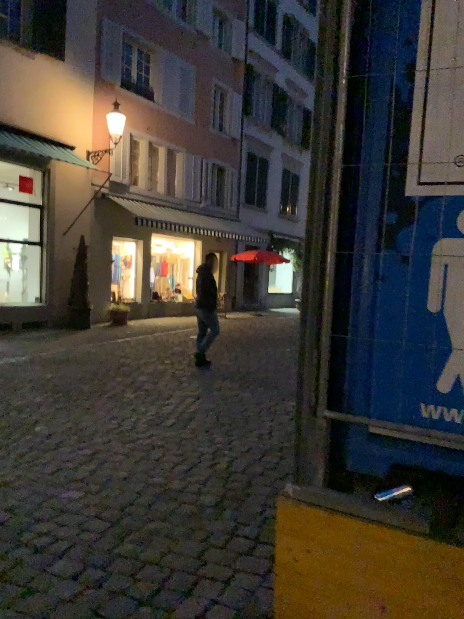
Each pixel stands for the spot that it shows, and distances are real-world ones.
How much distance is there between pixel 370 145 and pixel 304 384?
0.92 m

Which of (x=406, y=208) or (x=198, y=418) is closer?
(x=406, y=208)

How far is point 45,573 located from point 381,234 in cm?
207

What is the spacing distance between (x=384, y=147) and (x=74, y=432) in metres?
3.48

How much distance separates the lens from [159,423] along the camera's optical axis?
179 inches

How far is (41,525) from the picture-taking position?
2768mm

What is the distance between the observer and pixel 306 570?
185cm

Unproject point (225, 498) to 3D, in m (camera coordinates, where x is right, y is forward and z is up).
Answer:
(-0.04, 3.05, -1.16)

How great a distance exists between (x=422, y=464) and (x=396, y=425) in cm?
15

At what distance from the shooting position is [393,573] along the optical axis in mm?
1698

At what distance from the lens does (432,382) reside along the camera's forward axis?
70.0 inches

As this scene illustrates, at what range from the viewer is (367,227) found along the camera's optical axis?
1.88 meters

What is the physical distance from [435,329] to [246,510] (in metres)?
1.69

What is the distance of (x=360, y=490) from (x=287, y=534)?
313 mm

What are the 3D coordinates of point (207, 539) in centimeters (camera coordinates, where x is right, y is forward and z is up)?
(-12, 259, -119)

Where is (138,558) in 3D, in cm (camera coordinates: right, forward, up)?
(-44, 242, -121)

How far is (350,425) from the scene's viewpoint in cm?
190

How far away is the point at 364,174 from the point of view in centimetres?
190

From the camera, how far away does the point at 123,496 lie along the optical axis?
122 inches
